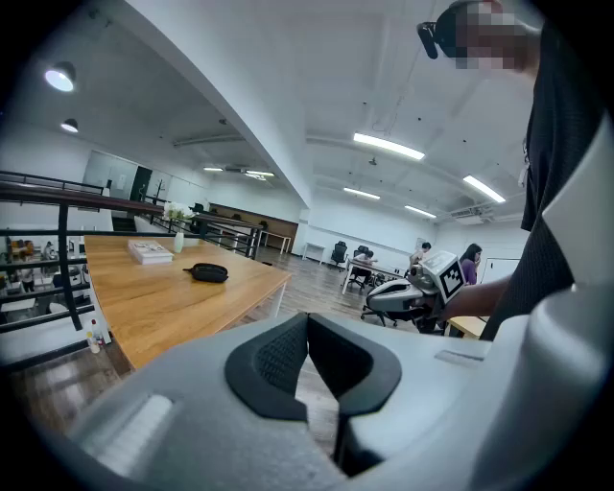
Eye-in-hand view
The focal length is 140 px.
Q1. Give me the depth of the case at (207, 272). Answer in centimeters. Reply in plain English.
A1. Measured from the camera, the case at (207, 272) is 57.6 cm away.

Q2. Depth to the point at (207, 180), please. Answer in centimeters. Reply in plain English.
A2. The point at (207, 180) appears at a camera distance of 569.6 cm.

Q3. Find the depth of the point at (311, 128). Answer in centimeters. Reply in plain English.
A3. The camera sees the point at (311, 128) at a depth of 286.1 cm.

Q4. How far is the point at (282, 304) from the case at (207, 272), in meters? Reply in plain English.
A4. Measured point to point, the point at (282, 304) and the case at (207, 272) are 1.694 m apart.

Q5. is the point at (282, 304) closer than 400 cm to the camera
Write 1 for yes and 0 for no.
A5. 1

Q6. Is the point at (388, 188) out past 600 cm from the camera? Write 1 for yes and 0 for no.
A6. 0

